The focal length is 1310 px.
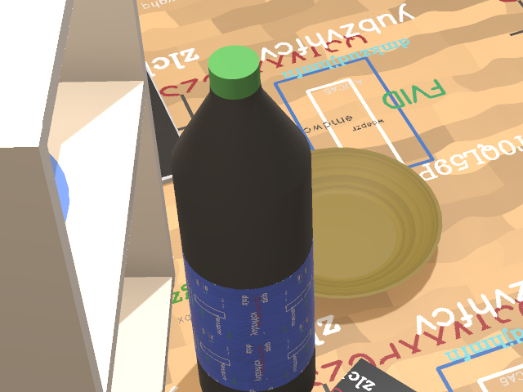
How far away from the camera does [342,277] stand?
1.046 meters

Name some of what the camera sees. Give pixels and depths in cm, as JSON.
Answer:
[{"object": "bottle", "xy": [247, 233], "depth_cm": 80.8}]

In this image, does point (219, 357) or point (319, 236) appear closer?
point (219, 357)

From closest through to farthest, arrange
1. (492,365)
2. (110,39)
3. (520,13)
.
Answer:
(110,39) < (492,365) < (520,13)

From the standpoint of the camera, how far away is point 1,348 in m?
0.655

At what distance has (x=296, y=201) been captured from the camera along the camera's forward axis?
0.809 meters

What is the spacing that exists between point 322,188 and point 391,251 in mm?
88

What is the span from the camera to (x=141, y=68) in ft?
2.889

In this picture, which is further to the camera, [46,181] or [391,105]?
[391,105]

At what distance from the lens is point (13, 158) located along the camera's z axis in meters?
0.555

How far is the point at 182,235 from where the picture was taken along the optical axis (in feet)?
2.786

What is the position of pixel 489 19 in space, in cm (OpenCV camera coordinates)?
(21.8, -17.0, 126.1)

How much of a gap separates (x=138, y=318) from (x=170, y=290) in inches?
1.42

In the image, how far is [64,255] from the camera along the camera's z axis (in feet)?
1.982

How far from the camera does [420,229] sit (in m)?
1.063

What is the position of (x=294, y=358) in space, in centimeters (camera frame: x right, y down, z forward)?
(2.3, 11.4, 92.1)

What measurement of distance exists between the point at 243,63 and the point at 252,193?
0.262 feet

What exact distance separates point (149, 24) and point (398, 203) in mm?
338
